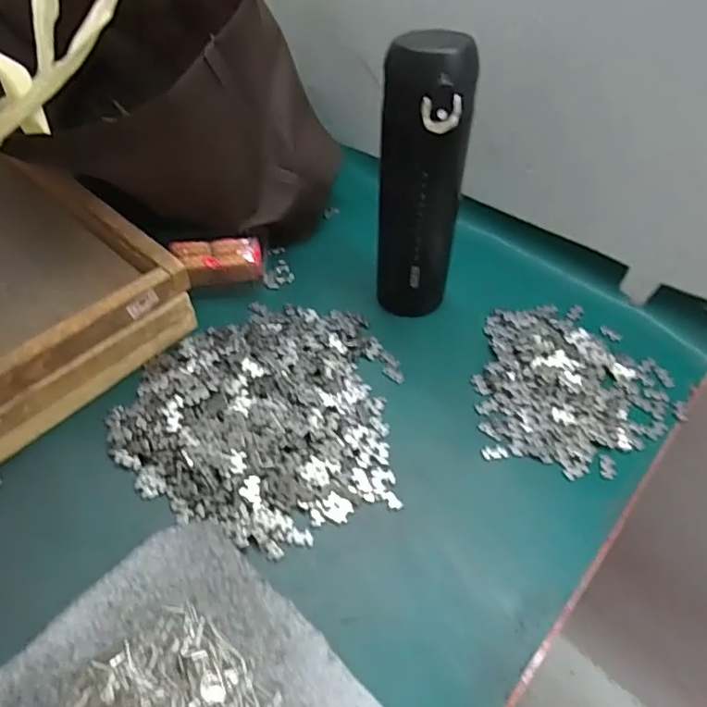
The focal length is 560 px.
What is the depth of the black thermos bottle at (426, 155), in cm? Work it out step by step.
Opposite edges: (433, 29), (419, 317)
Real size ~ 22.6 cm
Apparent size = sqrt((433 - 419)**2 + (317 - 29)**2) = 288 px
Distance from the camera = focal length * real size / apparent size = 560 * 22.6 / 288 = 43.9 cm
